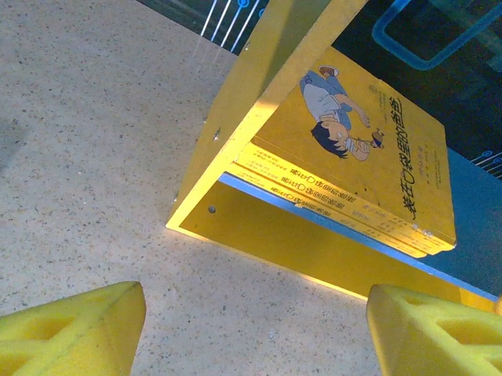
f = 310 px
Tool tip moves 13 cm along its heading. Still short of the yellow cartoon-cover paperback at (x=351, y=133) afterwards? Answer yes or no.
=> Yes
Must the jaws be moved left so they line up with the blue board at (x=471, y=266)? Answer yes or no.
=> No
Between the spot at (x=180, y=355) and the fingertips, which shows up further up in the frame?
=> The fingertips
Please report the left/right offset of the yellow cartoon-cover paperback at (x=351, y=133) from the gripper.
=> 8 cm to the right
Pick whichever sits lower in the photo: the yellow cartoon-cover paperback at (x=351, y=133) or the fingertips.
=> The fingertips
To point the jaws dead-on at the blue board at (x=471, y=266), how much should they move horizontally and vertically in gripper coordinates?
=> 24 cm to the right, 15 cm down
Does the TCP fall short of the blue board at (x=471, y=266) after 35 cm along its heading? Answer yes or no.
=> No
